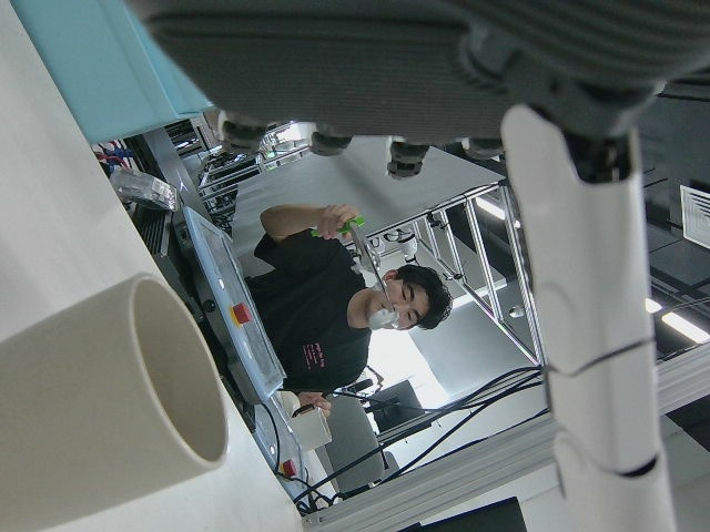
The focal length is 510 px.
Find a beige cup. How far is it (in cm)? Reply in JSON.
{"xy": [112, 409], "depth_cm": 15.5}
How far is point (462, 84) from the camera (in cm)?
10.5
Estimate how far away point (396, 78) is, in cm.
10.5
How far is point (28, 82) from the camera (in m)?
0.415
